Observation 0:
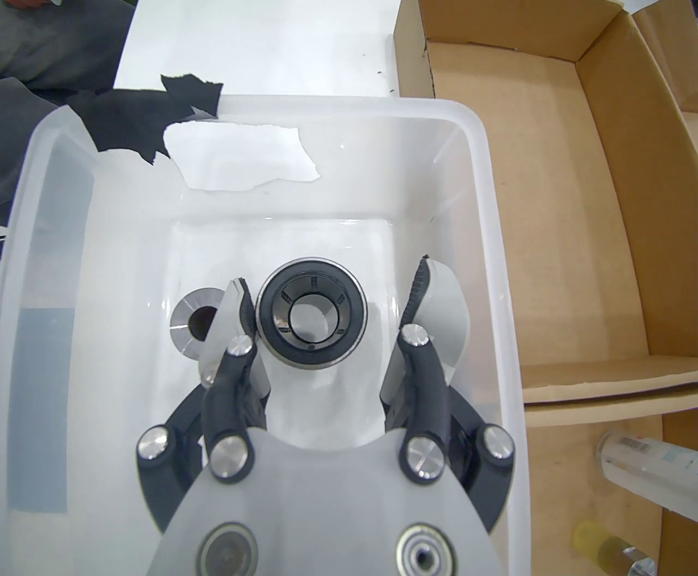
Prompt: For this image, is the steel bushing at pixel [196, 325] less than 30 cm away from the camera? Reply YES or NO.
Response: YES

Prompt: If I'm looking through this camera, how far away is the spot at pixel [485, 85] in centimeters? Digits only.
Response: 23.5

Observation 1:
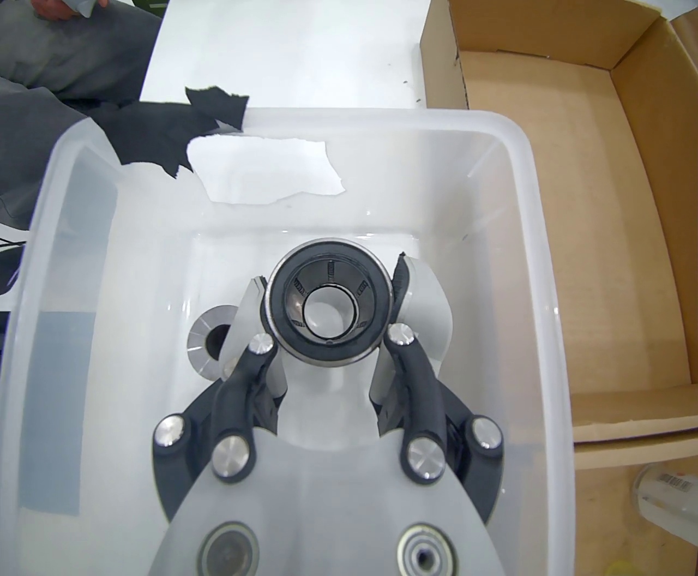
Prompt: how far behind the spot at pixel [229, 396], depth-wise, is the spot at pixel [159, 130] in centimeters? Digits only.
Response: 3.5

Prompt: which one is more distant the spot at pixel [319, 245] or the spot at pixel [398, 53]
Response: spot at pixel [398, 53]

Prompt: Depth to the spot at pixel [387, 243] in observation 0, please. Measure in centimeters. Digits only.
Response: 20.2

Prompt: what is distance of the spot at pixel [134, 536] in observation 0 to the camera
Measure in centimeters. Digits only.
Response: 15.2

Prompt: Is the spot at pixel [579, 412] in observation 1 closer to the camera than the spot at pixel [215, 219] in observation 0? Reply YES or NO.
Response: YES

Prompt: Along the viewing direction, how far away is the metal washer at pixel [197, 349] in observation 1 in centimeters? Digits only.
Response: 12.9

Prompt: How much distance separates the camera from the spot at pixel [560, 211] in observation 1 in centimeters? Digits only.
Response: 19.7

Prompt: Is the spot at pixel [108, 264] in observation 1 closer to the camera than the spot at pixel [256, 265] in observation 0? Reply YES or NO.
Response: YES

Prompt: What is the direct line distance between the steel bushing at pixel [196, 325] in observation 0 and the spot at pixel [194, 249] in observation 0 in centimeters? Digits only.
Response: 8.1

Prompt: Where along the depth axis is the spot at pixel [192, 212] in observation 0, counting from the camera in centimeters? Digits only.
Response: 19.1

